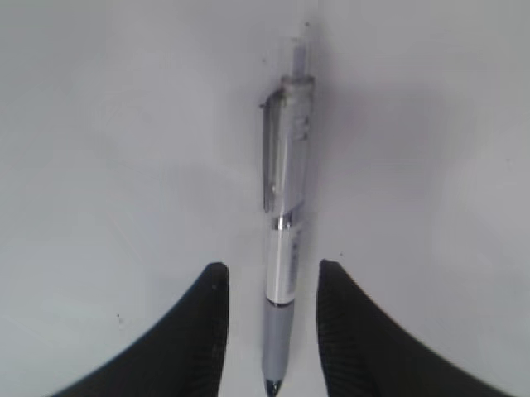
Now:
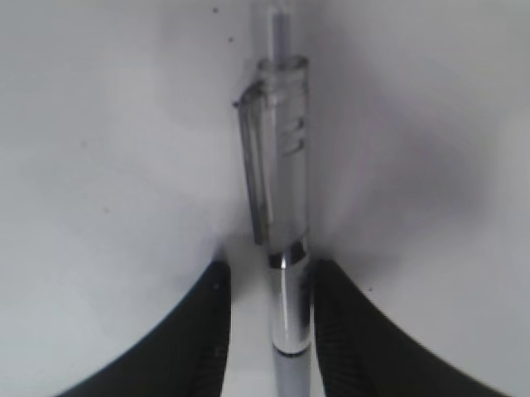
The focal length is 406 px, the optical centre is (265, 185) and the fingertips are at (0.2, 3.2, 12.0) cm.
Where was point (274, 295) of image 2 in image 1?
[271, 254]
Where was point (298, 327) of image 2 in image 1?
[287, 280]
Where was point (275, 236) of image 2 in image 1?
[278, 204]
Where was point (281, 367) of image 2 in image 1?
[269, 316]
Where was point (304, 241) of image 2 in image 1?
[298, 211]
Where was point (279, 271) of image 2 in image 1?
[277, 233]
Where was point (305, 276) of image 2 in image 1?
[297, 238]
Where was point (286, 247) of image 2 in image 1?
[285, 214]
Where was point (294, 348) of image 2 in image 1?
[282, 299]
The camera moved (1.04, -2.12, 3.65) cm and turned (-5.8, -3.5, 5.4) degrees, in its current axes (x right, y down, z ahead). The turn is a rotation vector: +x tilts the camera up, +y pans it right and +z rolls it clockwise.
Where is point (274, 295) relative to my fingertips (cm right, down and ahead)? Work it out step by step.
Same point in image 1: (271, 254)
Lens distortion: small
Corrected for the turn = (271, 254) rotated by (5.8, 3.5, -5.4) degrees = (300, 210)
Parallax in y = 210 - 295 = -85 px
Pixels from centre = 210 - 185 = 25 px
Depth = (focal length · move down - pixels from centre · move ahead) / parallax = (406 · (-2.12) - 25 · 3.65) / (-85) = (-860.72 - 91.25) / (-85) = -951.97 / (-85) = 11.2 cm
Right of the camera = (x - centre x) · depth / focal length = (274 - 265) · 11.2 / 406 = 0.2 cm
Down from the camera = (y - centre y) · depth / focal length = (295 - 185) · 11.2 / 406 = 3.0 cm
From the fingertips = (right, down, depth) - fingertips = (0.2, 3.0, 11.2) - (0.2, 3.2, 12.0) = (0.0, -0.2, -0.8) cm
Between the fingers? yes
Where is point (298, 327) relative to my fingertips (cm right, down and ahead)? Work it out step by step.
Same point in image 1: (287, 280)
Lens distortion: small
Corrected for the turn = (287, 280) rotated by (5.8, 3.5, -5.4) degrees = (318, 234)
Parallax in y = 234 - 327 = -93 px
Pixels from centre = 234 - 185 = 49 px
Depth = (focal length · move down - pixels from centre · move ahead) / parallax = (406 · (-2.12) - 49 · 3.65) / (-93) = (-860.72 - 178.85) / (-93) = -1039.57 / (-93) = 11.2 cm
Right of the camera = (x - centre x) · depth / focal length = (298 - 265) · 11.2 / 406 = 0.9 cm
Down from the camera = (y - centre y) · depth / focal length = (327 - 185) · 11.2 / 406 = 3.9 cm
From the fingertips = (right, down, depth) - fingertips = (0.9, 3.9, 11.2) - (0.2, 3.2, 12.0) = (0.7, 0.7, -0.8) cm
Between the fingers? yes
